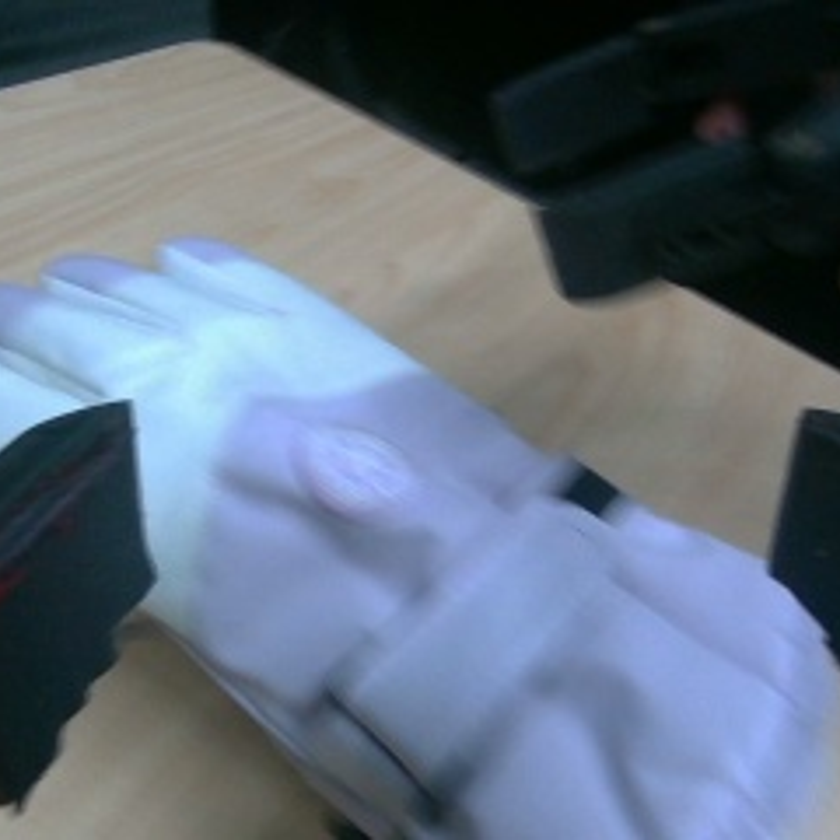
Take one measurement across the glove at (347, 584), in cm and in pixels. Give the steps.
True size ≈ 9.6 cm
Opposite edges: (265, 721), (460, 398)
Apparent size = sqrt((460 - 265)^2 + (721 - 398)^2) = 377 px
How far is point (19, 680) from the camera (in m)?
0.07
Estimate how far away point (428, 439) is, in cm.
19.9
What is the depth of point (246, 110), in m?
0.45
